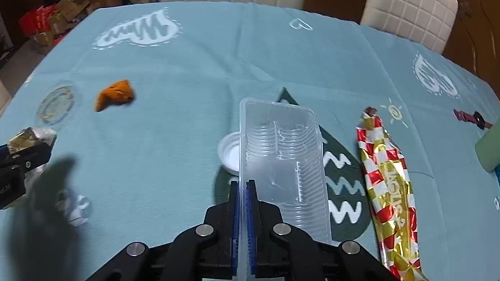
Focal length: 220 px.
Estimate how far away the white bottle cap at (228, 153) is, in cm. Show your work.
True size ≈ 3.5 cm
Edge pixels: (228, 172), (229, 133)
Apparent size = √((229 - 228)² + (172 - 133)²) = 39 px
Depth = focal length · true size / apparent size = 220 · 3.5 / 39 = 19.7 cm
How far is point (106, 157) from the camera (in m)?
0.184
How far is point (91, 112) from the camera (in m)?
0.216
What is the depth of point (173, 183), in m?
0.177
